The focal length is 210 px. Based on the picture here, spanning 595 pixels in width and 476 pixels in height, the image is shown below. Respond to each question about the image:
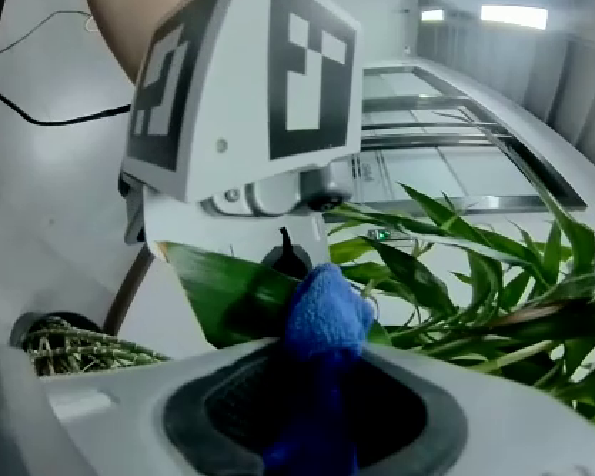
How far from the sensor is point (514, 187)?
35.18 inches

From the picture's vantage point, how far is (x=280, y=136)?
0.073 m

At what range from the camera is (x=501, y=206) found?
2.556 feet

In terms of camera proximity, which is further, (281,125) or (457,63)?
(457,63)

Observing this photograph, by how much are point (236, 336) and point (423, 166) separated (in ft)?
4.808

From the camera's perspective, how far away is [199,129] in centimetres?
5.0

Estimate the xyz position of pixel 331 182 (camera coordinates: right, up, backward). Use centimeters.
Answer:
(1.7, 2.8, -10.5)

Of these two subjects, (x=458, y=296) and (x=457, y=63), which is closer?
(x=458, y=296)

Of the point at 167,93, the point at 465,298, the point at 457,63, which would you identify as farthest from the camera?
the point at 457,63

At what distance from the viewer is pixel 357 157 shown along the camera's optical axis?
141.6cm

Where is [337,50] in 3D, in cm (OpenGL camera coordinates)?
(1.7, 8.9, -8.1)

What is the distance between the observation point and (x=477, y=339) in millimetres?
151

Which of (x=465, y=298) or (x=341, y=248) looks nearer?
(x=341, y=248)

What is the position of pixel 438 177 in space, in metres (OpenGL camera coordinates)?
(0.834, 0.360, -1.091)

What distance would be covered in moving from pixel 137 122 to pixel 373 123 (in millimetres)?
2053

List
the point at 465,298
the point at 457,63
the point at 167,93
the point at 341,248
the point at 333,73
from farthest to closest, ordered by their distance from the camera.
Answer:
the point at 457,63 > the point at 465,298 > the point at 341,248 > the point at 333,73 > the point at 167,93

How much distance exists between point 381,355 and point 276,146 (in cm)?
8.1

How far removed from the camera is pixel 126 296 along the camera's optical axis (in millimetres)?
1030

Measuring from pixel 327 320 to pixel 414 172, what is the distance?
4.537 feet

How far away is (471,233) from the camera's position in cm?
25.0

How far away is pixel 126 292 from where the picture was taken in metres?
1.052

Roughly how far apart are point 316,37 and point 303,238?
0.340ft

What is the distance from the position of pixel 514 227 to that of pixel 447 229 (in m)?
0.932
